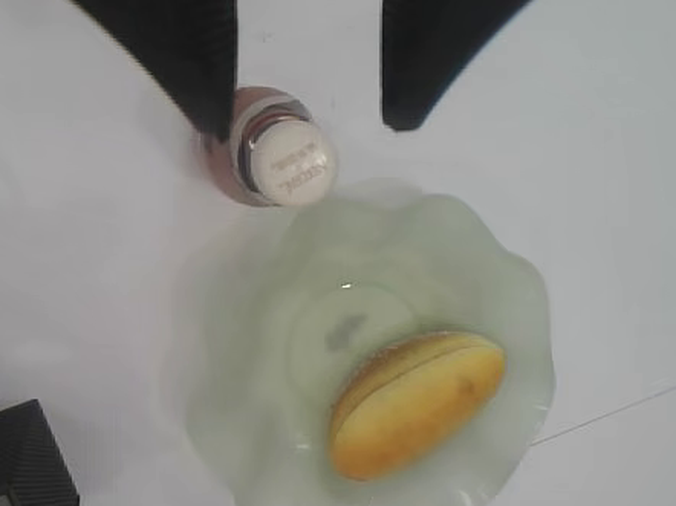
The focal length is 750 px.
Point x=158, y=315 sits 17.5in from the camera.
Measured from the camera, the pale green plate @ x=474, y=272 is 17.7in away.
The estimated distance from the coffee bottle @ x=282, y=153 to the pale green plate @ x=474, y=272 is 8.1in.
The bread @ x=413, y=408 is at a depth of 16.8in.
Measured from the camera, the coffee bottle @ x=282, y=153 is 10.9in away.
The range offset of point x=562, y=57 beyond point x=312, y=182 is 7.7in.
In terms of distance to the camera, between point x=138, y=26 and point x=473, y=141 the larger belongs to point x=473, y=141.
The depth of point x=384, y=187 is 18.2in.
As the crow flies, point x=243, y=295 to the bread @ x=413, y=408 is 4.7in.
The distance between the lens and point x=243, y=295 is 17.7in.
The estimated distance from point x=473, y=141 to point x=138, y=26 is 15.8in.
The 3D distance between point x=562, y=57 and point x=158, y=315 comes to 11.6in.
